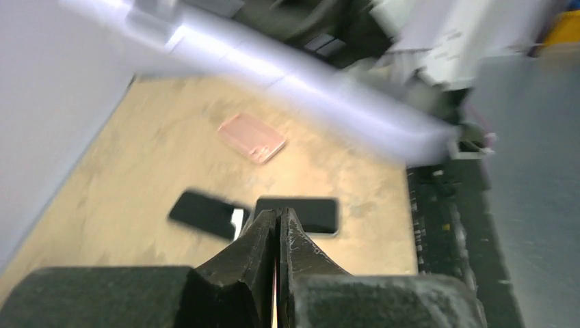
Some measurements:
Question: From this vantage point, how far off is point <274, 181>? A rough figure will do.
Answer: 554 mm, roughly.

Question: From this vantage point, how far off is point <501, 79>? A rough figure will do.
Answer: 635 mm, roughly.

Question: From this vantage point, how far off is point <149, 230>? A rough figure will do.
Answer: 523 mm, roughly.

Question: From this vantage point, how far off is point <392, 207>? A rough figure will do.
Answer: 491 mm, roughly.

